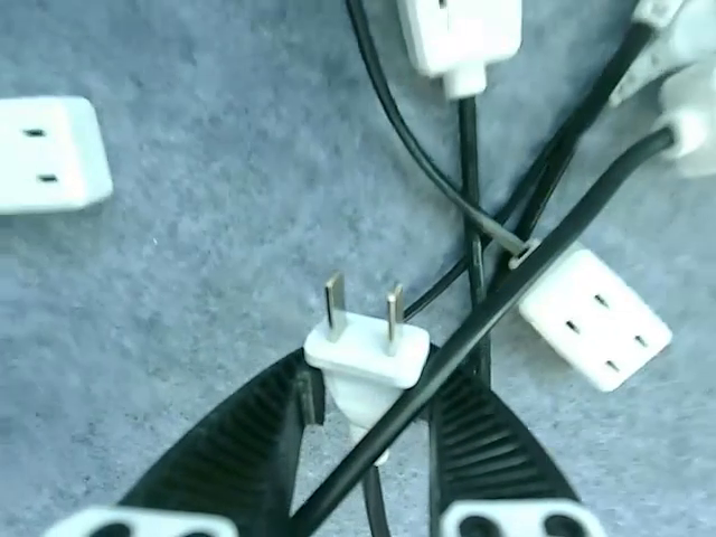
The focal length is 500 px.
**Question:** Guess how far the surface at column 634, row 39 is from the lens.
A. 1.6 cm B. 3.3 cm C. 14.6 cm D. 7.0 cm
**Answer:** C

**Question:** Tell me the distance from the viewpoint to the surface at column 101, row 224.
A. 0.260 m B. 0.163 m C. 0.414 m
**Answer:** B

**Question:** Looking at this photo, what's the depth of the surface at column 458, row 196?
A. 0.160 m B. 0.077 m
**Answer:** A

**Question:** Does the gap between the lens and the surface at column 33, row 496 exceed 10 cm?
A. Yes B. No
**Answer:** A

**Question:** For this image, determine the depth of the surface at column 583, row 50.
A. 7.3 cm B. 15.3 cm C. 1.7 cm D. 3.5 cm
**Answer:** B

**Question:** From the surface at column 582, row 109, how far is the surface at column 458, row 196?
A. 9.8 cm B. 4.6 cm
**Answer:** B

